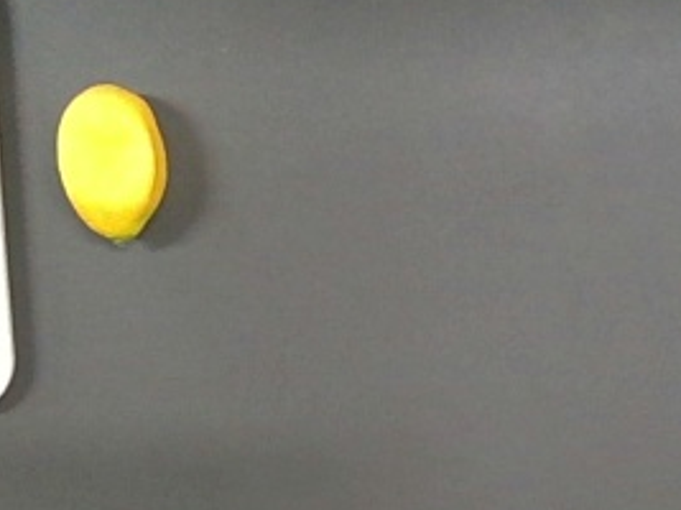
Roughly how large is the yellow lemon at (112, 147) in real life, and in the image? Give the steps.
Physical size ≈ 8.6 cm
Edges: (112, 85), (112, 240)
Size in pixels = 240 - 85 = 155 px
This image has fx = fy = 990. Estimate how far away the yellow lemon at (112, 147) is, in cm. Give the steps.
Distance from the camera = focal length · physical size / size in pixels = 990 · 8.6 / 155 = 54.9 cm
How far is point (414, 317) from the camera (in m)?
0.593
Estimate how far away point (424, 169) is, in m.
0.580
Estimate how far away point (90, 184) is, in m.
0.538
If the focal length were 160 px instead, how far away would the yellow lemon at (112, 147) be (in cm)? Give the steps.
Distance from the camera = focal length · physical size / size in pixels = 160 · 8.6 / 155 = 8.9 cm
